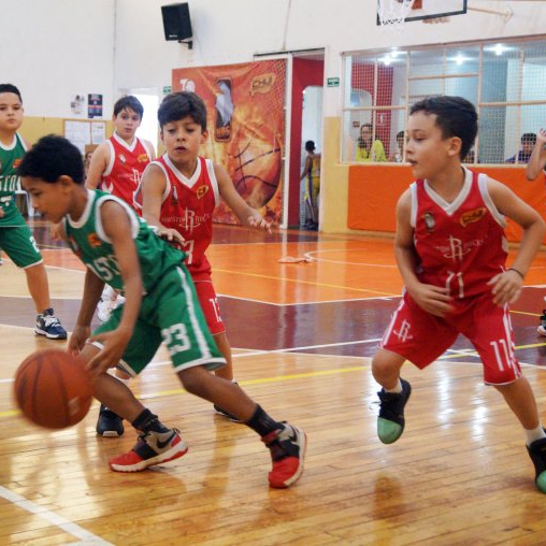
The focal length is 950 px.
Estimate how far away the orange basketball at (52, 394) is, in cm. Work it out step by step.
Edge pixels: (53, 348), (53, 430)
True size ~ 29.4 cm
Size in the image = 430 - 348 = 82 px
Distance = focal length * true size / size in the image = 950 * 29.4 / 82 = 340.6 cm
